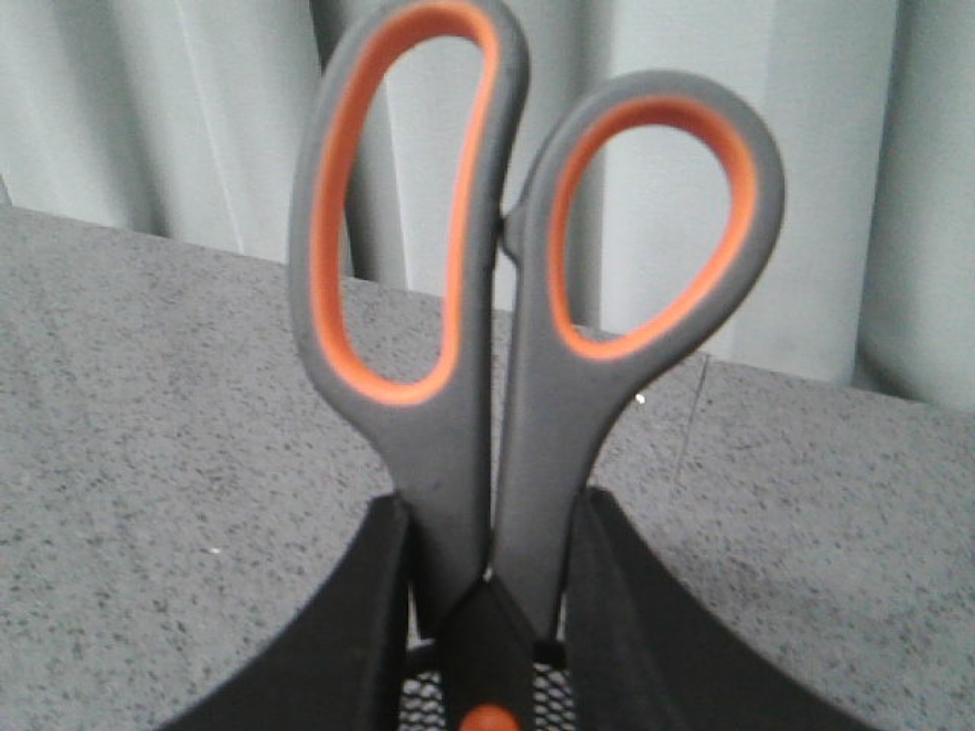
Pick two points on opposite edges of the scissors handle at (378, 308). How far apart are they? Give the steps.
True size: about 3.2 cm
Endpoints: (291, 301), (489, 318)
Size in the image = sqrt((489 - 291)^2 + (318 - 301)^2) = 199 px
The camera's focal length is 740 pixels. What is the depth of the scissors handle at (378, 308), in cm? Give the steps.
Distance = focal length * true size / size in the image = 740 * 3.2 / 199 = 11.9 cm
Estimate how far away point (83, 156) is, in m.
0.496
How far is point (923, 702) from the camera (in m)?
0.234
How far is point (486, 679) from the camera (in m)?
0.114
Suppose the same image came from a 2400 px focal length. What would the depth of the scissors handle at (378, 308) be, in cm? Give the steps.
Distance = focal length * true size / size in the image = 2400 * 3.2 / 199 = 38.6 cm
